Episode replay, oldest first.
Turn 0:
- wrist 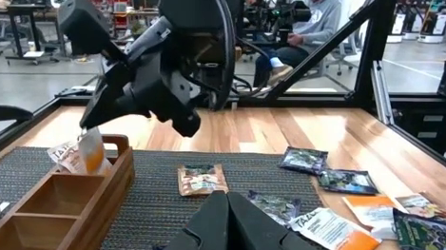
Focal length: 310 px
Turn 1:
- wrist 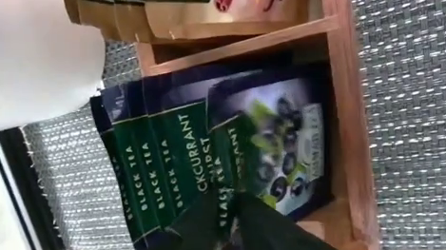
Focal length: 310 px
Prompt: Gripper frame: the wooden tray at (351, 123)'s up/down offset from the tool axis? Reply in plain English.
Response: Estimate: 3.1 cm up.

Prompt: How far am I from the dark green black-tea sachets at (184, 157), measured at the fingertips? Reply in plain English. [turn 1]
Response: About 2.6 cm straight-line.

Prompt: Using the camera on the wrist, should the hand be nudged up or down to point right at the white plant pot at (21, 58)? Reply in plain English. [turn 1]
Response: The gripper should go up.

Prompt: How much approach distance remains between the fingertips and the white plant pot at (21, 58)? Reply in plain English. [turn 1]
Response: About 4.8 cm.

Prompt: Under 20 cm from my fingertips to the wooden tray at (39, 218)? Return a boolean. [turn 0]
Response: False

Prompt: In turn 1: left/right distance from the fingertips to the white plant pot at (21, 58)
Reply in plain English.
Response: Around 9.3 cm to the left.

